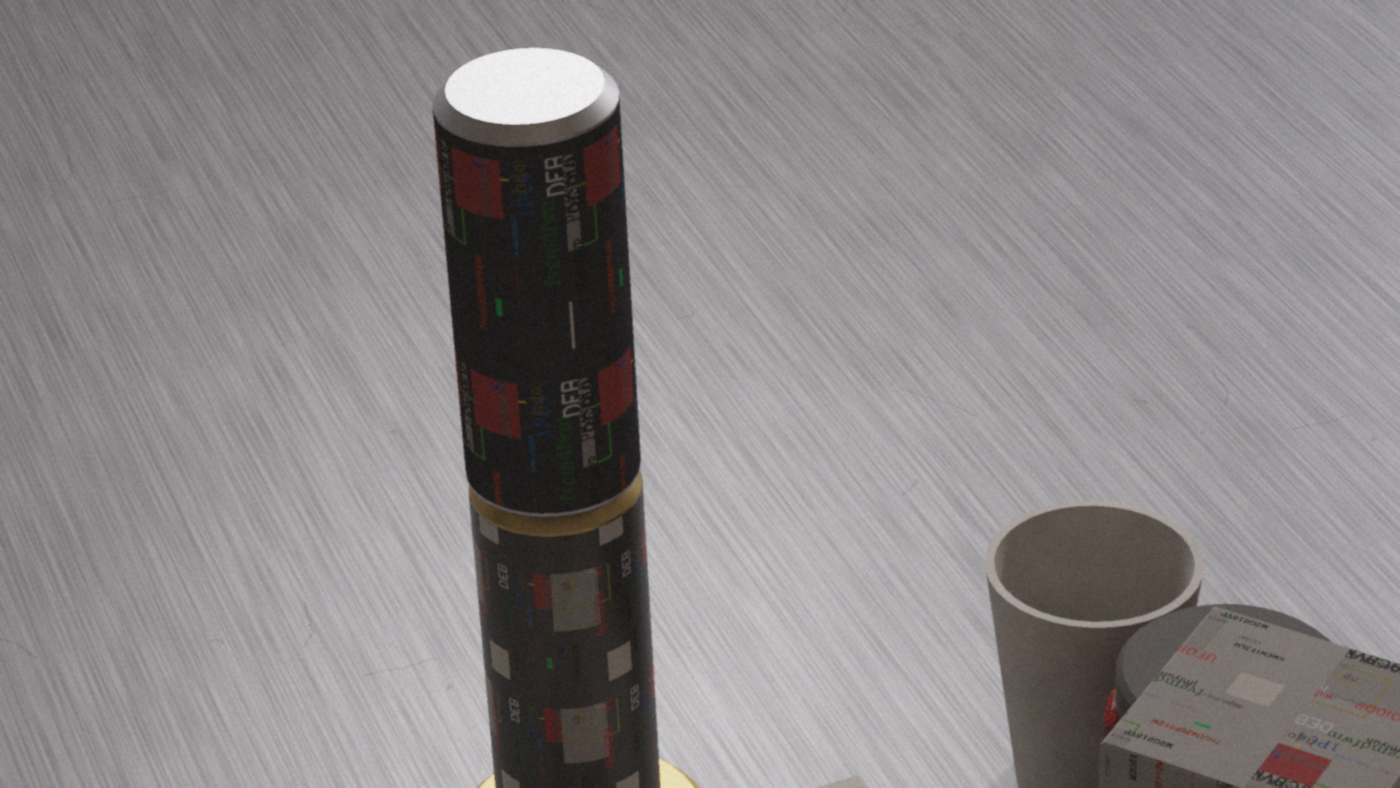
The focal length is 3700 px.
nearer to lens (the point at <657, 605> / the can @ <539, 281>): can @ <539, 281>
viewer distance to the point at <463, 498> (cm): 141
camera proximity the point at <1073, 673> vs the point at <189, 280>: point at <1073, 673>
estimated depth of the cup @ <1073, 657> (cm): 119
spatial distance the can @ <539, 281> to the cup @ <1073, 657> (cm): 24
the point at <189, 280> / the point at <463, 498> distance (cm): 21
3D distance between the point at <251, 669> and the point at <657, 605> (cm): 15
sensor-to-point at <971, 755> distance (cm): 127
